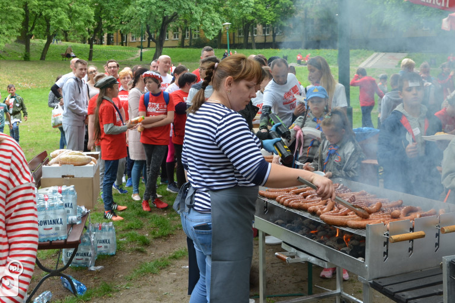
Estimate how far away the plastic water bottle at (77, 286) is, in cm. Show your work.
Opposite edges: (60, 277), (85, 293)
Physical size ≈ 30.2 cm
Apparent size = √((85 − 60)² + (293 − 277)²) = 30 px
Focal length ≈ 440 px
Distance = focal length × physical size ÷ apparent size = 440 × 30.2 ÷ 30 = 442.9 cm
